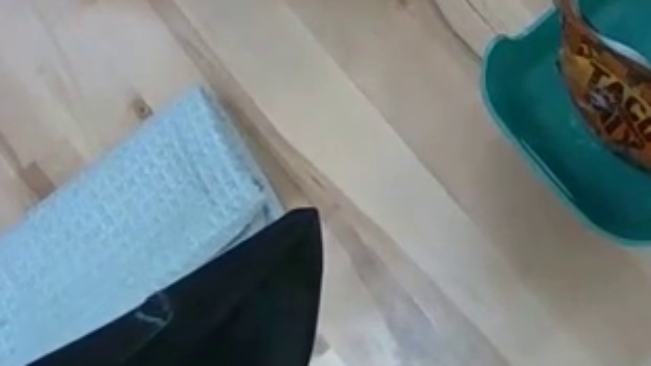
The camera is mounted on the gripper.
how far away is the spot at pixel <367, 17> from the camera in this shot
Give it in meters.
0.338 m, roughly.
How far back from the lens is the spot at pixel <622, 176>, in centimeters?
The camera is 29.1 cm from the spot at pixel <622, 176>.
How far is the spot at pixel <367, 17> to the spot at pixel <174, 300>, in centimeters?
roughly 27.9 cm
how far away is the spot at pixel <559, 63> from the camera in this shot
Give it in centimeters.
Its depth is about 28.7 cm.
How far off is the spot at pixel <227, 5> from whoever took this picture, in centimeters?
Approximately 36.2 cm.
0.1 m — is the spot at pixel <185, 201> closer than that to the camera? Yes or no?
no
